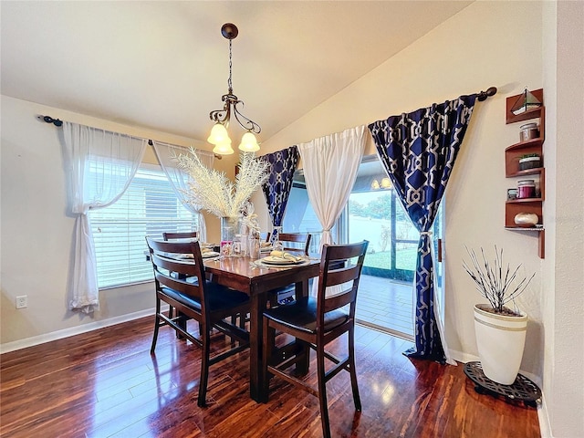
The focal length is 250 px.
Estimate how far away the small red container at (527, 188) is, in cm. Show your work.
Opposite edges: (526, 179), (526, 198)
Real span ≈ 13.3 cm
Span in the image = 198 − 179 = 19 px
Depth = focal length × real span ÷ span in the image = 250 × 13.3 ÷ 19 = 175.0 cm
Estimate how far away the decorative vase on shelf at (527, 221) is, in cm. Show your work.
Opposite edges: (514, 219), (538, 220)
Real span ≈ 17.5 cm
Span in the image = √((538 − 514)² + (220 − 219)²) = 24 px
Depth = focal length × real span ÷ span in the image = 250 × 17.5 ÷ 24 = 182.3 cm
